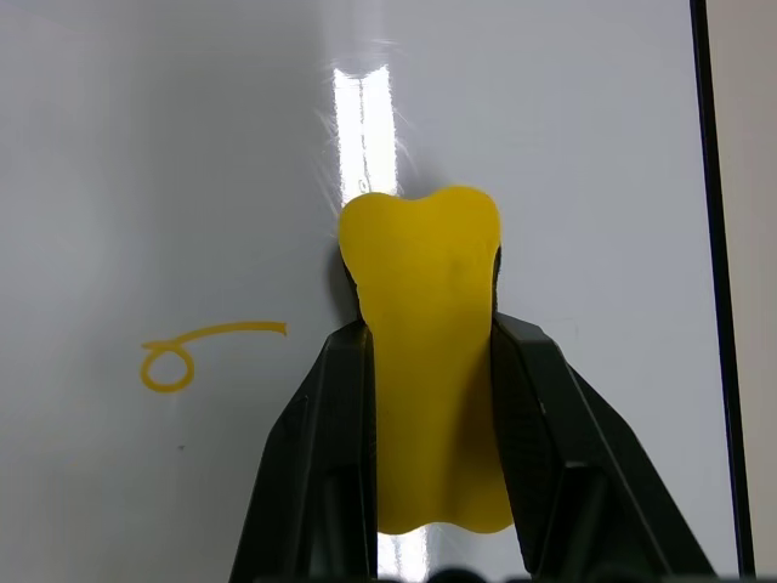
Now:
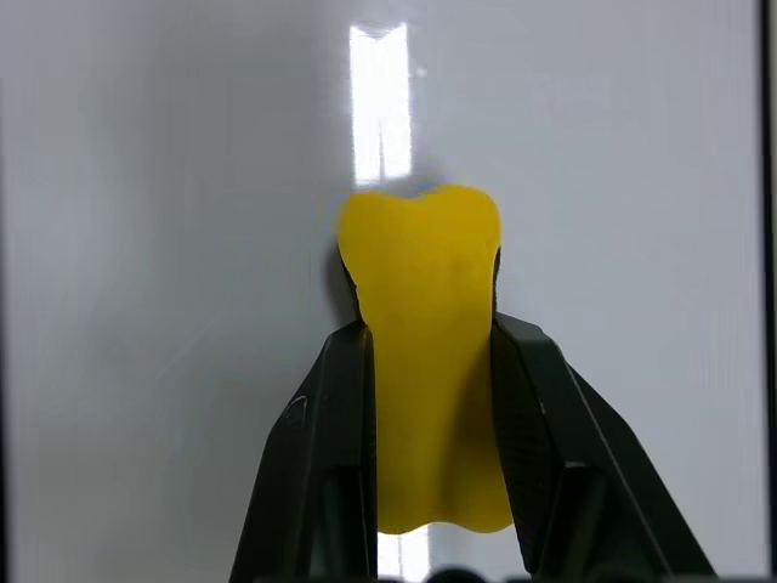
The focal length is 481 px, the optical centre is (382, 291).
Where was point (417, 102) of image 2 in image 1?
hidden
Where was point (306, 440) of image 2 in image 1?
on the gripper
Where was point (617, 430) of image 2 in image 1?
on the gripper
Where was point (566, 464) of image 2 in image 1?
on the gripper
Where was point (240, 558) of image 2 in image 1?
on the gripper
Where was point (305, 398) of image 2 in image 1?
on the gripper
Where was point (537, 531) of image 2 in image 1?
on the gripper
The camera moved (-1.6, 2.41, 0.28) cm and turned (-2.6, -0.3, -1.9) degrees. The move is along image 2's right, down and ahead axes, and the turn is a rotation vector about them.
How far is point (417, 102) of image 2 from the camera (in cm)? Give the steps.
Match in image 1: hidden, so can't triangulate
Depth ≈ 11.5 cm
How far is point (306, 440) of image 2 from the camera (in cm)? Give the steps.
Match in image 1: it moves with the camera, so can't triangulate
Depth ≈ 6.4 cm
